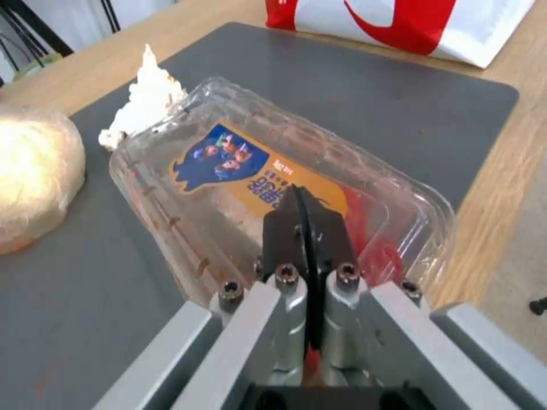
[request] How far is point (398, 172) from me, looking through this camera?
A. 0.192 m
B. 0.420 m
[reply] A. 0.192 m
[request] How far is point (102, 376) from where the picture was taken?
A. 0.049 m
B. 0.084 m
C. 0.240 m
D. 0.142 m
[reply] D. 0.142 m
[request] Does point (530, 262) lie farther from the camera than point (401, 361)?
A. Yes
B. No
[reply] A. Yes
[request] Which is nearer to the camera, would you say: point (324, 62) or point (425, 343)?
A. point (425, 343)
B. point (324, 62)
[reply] A. point (425, 343)
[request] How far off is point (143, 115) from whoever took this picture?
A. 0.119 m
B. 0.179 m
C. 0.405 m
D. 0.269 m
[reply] D. 0.269 m
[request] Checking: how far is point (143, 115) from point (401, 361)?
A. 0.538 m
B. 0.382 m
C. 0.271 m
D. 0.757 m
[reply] C. 0.271 m
